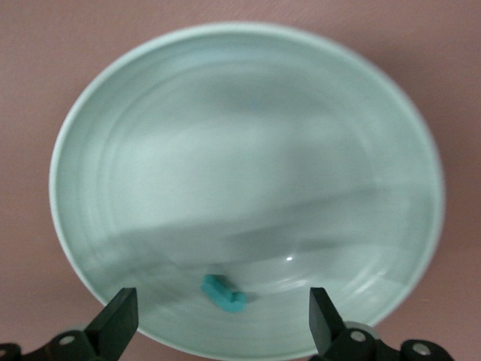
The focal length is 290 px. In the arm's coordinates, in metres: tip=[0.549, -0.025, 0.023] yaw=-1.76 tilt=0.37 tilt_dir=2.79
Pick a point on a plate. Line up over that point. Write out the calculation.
Plate: at (251, 154)
Where the gripper would land: (228, 265)
Gap right in the picture ~ 0.015 m
Gap up in the picture ~ 0.074 m
Picture right, in the arm's axes = (cos(yaw), sin(yaw)) = (cos(-1.76), sin(-1.76)) = (-0.188, -0.982)
Picture up, in the arm's axes = (-sin(yaw), cos(yaw)) = (0.982, -0.188)
Move = gap right * picture right + gap up * picture up = 0.015 * (-0.188, -0.982) + 0.074 * (0.982, -0.188) = (0.070, -0.029) m
New position = tip + move = (0.549, -0.025) + (0.070, -0.029) = (0.619, -0.054) m
Distance to move = sqrt(0.070**2 + (-0.029)**2) = 0.076 m
Already lined up (within 0.02 m)? 0.076 >= 0.02, so no
